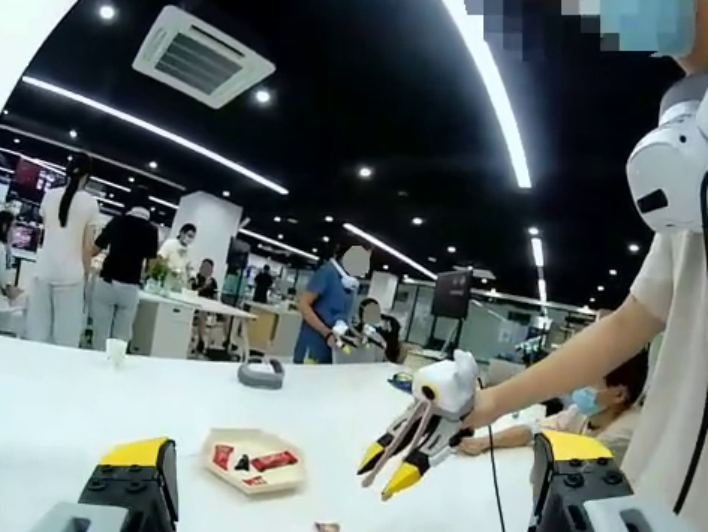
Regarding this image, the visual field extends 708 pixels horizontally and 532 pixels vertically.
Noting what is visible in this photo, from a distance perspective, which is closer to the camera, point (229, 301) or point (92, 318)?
point (92, 318)

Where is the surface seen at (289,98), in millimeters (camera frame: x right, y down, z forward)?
(-602, -1611, 2685)

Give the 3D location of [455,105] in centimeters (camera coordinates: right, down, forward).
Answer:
(85.4, -136.6, 234.0)

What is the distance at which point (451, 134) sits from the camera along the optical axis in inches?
108.46

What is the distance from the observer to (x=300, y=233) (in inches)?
231.27

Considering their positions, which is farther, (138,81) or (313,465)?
(138,81)

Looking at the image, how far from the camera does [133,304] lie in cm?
195.2

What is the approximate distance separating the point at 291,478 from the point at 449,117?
2.841m

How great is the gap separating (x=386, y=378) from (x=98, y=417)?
1.487 meters

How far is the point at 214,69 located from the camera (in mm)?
1835

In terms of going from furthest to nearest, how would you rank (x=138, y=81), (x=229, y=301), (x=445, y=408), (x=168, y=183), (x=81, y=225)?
(x=168, y=183) > (x=229, y=301) > (x=138, y=81) > (x=81, y=225) > (x=445, y=408)

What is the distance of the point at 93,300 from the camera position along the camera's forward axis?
5.568 ft

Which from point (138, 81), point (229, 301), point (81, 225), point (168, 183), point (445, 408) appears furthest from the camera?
point (168, 183)

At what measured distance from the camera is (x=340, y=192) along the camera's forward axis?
478.3cm

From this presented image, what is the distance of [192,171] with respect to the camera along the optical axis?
16.315ft

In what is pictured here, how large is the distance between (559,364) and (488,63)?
5.681 ft

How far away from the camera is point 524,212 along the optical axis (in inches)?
150.01

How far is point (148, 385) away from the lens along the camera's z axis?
0.686 m

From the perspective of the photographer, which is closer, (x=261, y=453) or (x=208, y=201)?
(x=261, y=453)

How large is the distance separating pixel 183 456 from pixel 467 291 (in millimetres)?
2048

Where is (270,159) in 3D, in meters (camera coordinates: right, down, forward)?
(-1.140, -1.475, 4.091)

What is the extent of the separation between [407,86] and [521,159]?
1110 millimetres

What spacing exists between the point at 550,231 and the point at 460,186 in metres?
1.673
